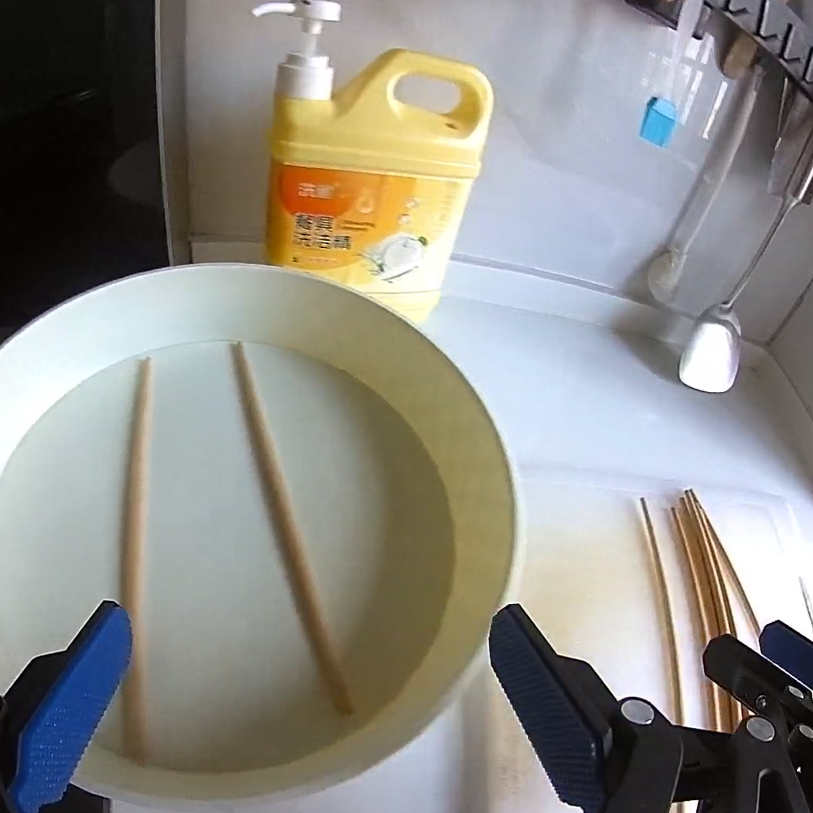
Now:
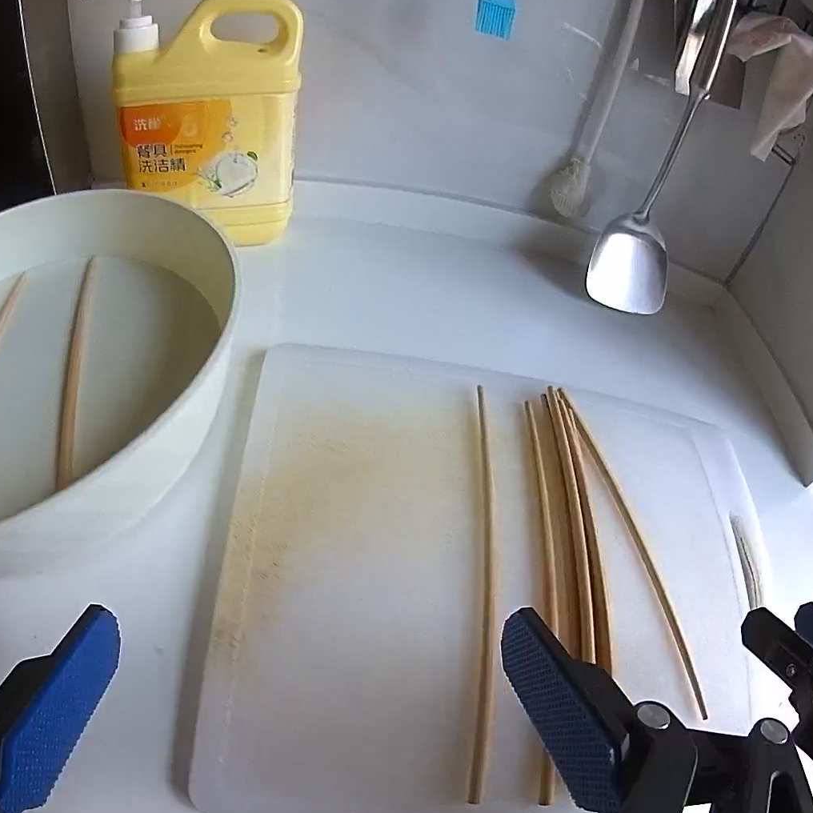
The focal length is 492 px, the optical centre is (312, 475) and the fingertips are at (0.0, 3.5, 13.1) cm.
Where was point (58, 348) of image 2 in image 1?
[243, 464]
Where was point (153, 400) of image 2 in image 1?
[396, 544]
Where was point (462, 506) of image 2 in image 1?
[652, 618]
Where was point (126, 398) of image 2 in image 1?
[362, 540]
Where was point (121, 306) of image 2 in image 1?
[303, 413]
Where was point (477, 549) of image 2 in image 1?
[668, 656]
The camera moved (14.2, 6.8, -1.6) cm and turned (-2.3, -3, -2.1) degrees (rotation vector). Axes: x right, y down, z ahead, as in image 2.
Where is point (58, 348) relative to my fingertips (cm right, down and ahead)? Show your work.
Same point in image 1: (243, 464)
Lens distortion: too large to triangulate
Depth ≈ 28.2 cm
Right of the camera ≈ -16.5 cm
Down from the camera ≈ -8.3 cm
From the fingertips = (right, down, depth) − fingertips = (-16.5, -8.3, 28.2) − (0.0, 3.5, 13.1) = (-16.5, -11.8, 15.1) cm
Between the fingers? no
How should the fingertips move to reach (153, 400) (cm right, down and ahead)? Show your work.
Same point in image 1: (396, 544)
Lens distortion: small
With the camera's turn undone = (396, 544) rotated by (2.3, 3, 2.1) degrees = (420, 528)
Parallax in x = 420 − 153 = 267 px
Pixels from centre = 420 − 312 = 108 px
Depth = (focal length × move right − pixels from centre × move ahead) / parallax = (492 × 14.2 − 108 × (-1.6)) / 267 = (6986.4 − (-172.8)) / 267 = 7159.2 / 267 = 26.8 cm
Right of the camera ≈ -9.0 cm
Down from the camera ≈ -4.3 cm
From the fingertips = (right, down, depth) − fingertips = (-9.0, -4.3, 26.8) − (0.0, 3.5, 13.1) = (-9.0, -7.8, 13.7) cm
Between the fingers? no
